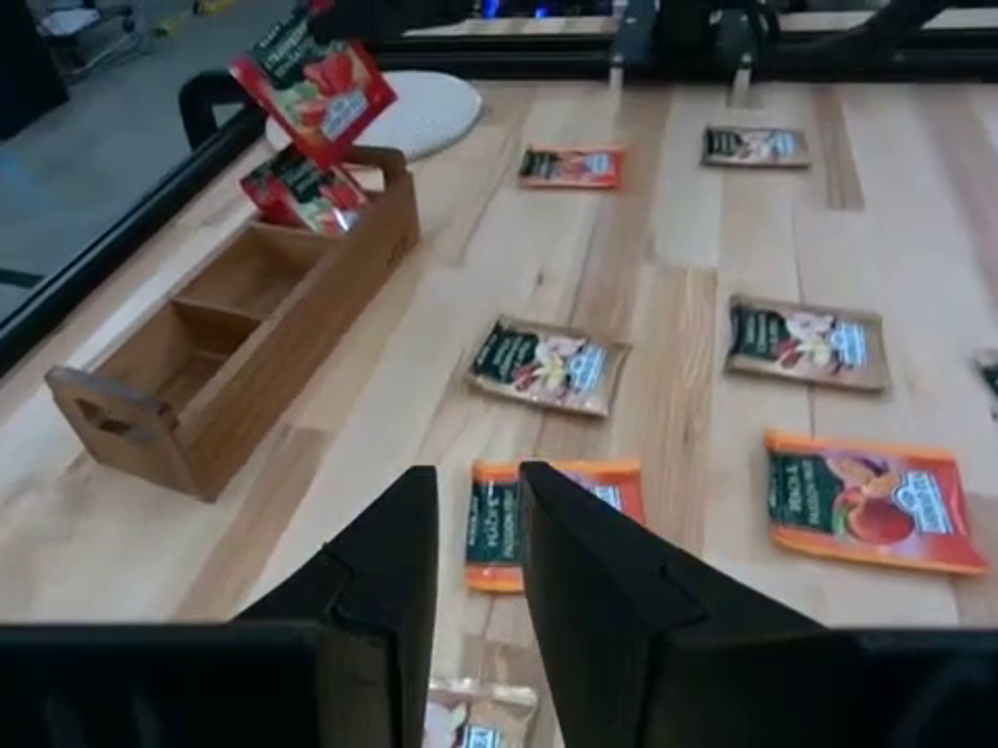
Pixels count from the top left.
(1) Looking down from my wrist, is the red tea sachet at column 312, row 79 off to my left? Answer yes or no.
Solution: Yes.
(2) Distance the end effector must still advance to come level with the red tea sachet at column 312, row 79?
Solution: Looks like 31.3 centimetres.
